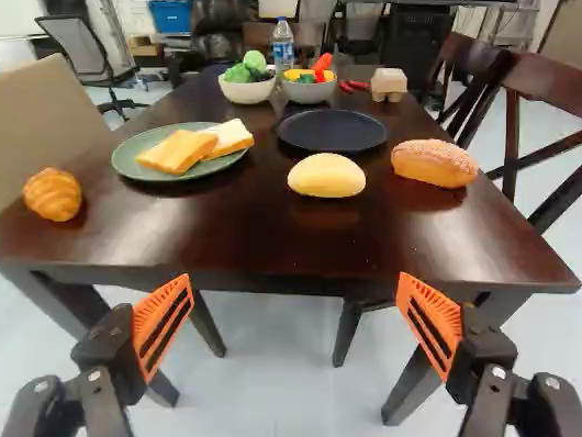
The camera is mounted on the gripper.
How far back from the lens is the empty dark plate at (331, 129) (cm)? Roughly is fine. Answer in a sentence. Relative to the camera, the empty dark plate at (331, 129) sits at a depth of 62 cm.
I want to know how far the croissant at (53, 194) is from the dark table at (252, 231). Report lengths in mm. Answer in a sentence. From the croissant at (53, 194) to the dark table at (252, 231) it is 287 mm.
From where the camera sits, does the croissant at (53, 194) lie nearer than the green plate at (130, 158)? Yes.
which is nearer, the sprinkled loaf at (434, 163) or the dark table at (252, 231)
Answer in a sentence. Weighing the sprinkled loaf at (434, 163) against the dark table at (252, 231) for camera distance, the nearer is the dark table.
